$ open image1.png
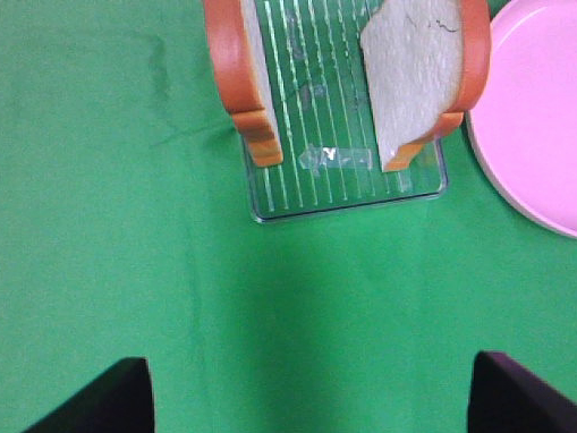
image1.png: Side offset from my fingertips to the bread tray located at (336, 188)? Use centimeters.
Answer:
Just about 2.4 centimeters to the right.
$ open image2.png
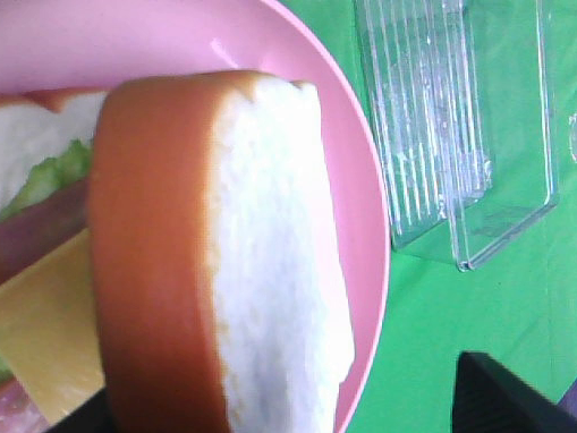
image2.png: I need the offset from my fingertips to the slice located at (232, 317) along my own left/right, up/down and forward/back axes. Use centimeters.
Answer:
That's 1.1 centimeters to the left, 3.5 centimeters up and 3.1 centimeters back.
